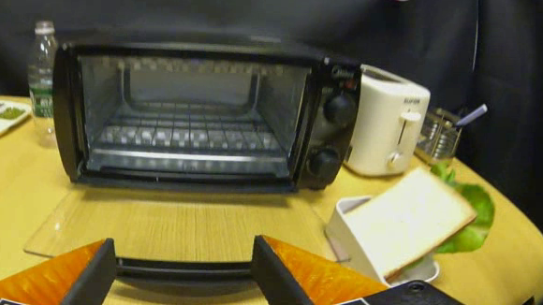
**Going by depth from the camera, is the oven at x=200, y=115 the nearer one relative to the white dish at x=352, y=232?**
nope

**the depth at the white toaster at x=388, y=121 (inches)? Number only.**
16.3

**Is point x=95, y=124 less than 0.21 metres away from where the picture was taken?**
nope

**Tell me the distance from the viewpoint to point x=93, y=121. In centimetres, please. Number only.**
32.2

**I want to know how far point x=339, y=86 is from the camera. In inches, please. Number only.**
12.5

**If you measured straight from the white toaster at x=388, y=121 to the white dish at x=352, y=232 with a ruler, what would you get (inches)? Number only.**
8.4

